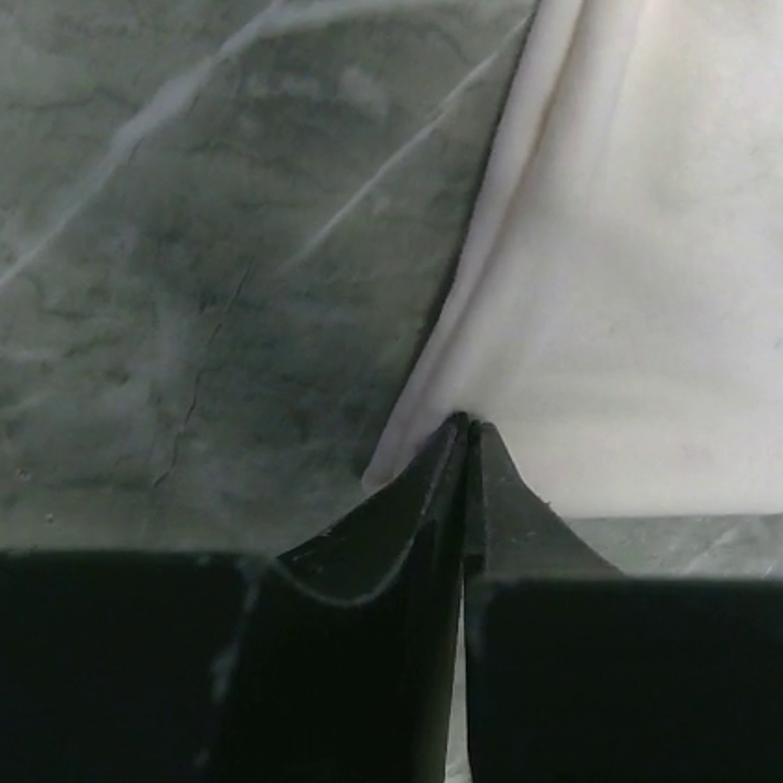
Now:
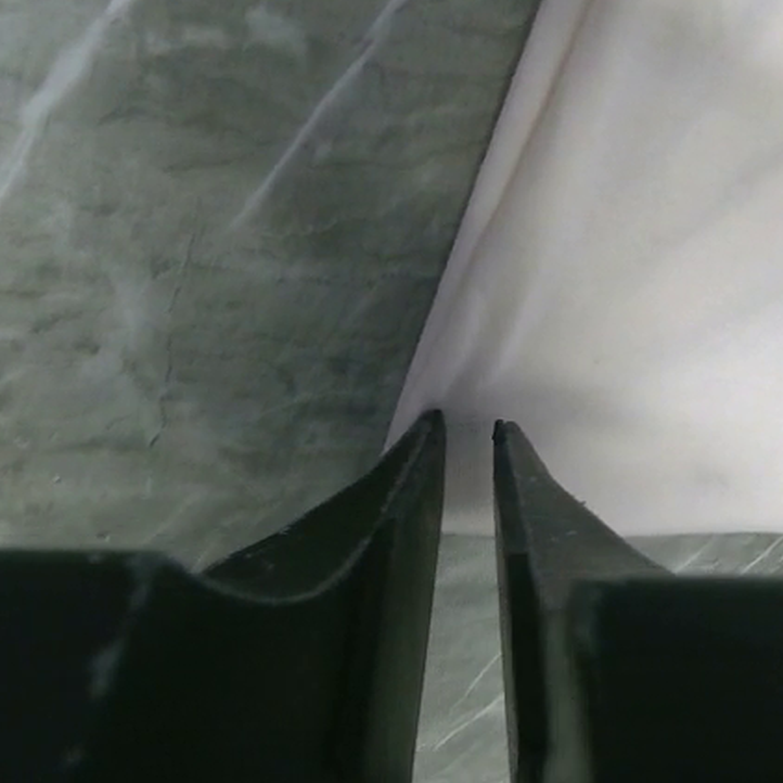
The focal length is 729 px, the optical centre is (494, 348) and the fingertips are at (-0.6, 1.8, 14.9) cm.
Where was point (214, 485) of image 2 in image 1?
[208, 532]
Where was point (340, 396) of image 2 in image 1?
[347, 446]
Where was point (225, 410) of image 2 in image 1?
[237, 454]
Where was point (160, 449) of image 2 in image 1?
[163, 491]
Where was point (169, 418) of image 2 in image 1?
[180, 458]
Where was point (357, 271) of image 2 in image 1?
[387, 323]
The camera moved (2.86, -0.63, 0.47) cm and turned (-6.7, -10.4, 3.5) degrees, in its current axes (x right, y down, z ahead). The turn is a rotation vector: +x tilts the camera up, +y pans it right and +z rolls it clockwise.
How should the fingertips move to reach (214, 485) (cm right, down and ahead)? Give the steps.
In image 1: (208, 532)
Lens distortion: small
Corrected for the turn = (208, 532) rotated by (6.7, 10.4, -3.5) degrees = (365, 448)
Shift in x = 365 − 214 = 151 px
Pixels from centre = 365 − 494 = -129 px
Depth = (focal length × move right − pixels from centre × move ahead) ÷ shift = (729 × 2.86 − (-129) × 0.47) ÷ 151 = (2084.94 − (-60.63)) ÷ 151 = 2145.57 ÷ 151 = 14.2 cm
Right of the camera = (x − centre x) × depth ÷ focal length = (214 − 494) × 14.2 ÷ 729 = -5.5 cm
Down from the camera = (y − centre y) × depth ÷ focal length = (485 − 348) × 14.2 ÷ 729 = 2.7 cm
Offset = (right, down, depth) − fingertips = (-5.5, 2.7, 14.2) − (-0.6, 1.8, 14.9) = (-4.9, 0.9, -0.7) cm
Between the fingers? maybe
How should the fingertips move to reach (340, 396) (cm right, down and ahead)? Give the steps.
In image 1: (347, 446)
Lens distortion: small
Corrected for the turn = (347, 446) rotated by (6.7, 10.4, -3.5) degrees = (486, 363)
Shift in x = 486 − 340 = 146 px
Pixels from centre = 486 − 494 = -8 px
Depth = (focal length × move right − pixels from centre × move ahead) ÷ shift = (729 × 2.86 − (-8) × 0.47) ÷ 146 = (2084.94 − (-3.76)) ÷ 146 = 2088.7 ÷ 146 = 14.3 cm
Right of the camera = (x − centre x) × depth ÷ focal length = (340 − 494) × 14.3 ÷ 729 = -3.0 cm
Down from the camera = (y − centre y) × depth ÷ focal length = (396 − 348) × 14.3 ÷ 729 = 0.9 cm
Offset = (right, down, depth) − fingertips = (-3.0, 0.9, 14.3) − (-0.6, 1.8, 14.9) = (-2.4, -0.9, -0.6) cm
Between the fingers? maybe
